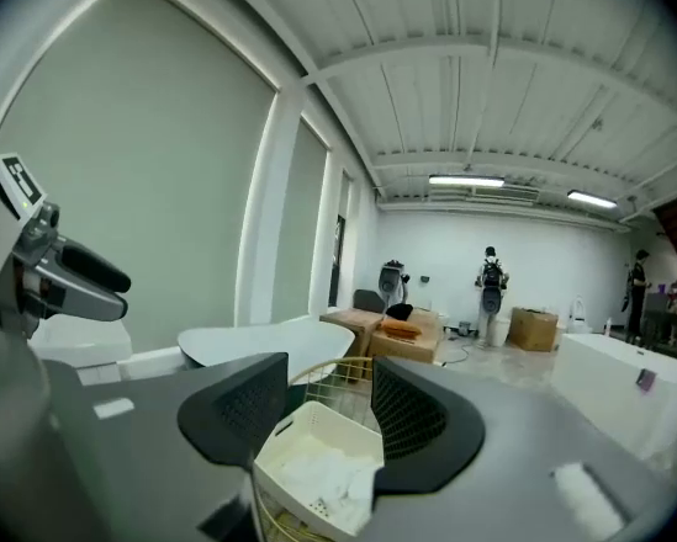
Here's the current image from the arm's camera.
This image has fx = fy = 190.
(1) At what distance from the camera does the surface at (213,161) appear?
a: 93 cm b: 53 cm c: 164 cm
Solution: a
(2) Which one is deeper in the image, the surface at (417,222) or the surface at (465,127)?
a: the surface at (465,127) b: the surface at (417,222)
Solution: b
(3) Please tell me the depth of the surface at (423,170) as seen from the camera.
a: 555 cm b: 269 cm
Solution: b
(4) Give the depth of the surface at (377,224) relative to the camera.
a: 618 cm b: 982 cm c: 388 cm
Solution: c
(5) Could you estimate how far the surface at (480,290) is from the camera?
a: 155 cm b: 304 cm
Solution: b
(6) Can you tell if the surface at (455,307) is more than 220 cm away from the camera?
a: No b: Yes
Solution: b
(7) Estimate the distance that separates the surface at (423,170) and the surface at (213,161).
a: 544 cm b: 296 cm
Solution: b
